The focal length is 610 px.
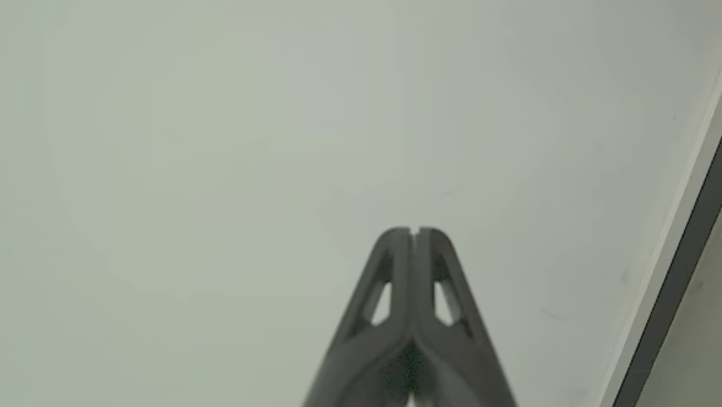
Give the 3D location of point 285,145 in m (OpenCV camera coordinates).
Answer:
(-0.091, -0.071, 0.743)

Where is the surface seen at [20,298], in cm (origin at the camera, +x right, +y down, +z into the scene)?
(-47.1, 13.2, 87.5)

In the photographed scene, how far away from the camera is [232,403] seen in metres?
0.984

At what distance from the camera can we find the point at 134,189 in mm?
780

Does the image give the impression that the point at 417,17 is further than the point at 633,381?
No

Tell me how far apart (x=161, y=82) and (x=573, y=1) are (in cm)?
46.8

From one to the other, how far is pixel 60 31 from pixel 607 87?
24.23 inches

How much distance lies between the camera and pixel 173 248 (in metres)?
0.827

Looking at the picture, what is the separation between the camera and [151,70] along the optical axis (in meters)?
0.697

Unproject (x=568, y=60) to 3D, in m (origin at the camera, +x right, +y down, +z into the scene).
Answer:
(0.238, -0.166, 0.675)

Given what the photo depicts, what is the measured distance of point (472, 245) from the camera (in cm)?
81.3

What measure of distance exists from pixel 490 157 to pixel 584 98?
0.433 feet

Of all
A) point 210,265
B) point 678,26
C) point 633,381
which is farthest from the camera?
point 633,381

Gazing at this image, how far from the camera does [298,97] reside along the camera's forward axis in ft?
2.328

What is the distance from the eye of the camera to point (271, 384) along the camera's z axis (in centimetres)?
96.0

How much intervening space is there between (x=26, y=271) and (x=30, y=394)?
249 mm

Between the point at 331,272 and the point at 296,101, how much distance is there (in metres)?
0.254

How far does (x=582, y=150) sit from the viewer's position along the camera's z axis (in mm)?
735

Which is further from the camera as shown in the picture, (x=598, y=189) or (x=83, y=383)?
(x=83, y=383)

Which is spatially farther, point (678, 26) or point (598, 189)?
point (598, 189)

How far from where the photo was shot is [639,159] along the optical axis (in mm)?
738

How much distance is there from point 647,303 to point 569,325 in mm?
120

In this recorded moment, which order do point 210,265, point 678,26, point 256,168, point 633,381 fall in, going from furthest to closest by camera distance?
point 633,381, point 210,265, point 256,168, point 678,26
